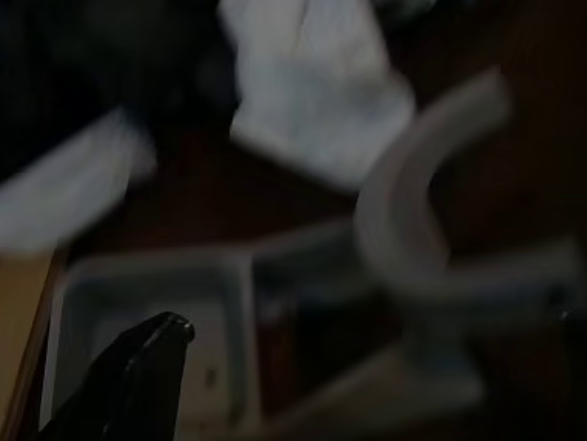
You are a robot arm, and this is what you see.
Work out how far the spot at (x=376, y=222) is from the camera's viewpoint. (in mm) Answer: Around 117 millimeters.
Work out how far the spot at (x=276, y=424) is from the camera's viewpoint. (in mm) Answer: Around 137 millimeters.
Work out how far the spot at (x=287, y=179) is from the camera's viewpoint. (in mm) Answer: Around 191 millimeters.
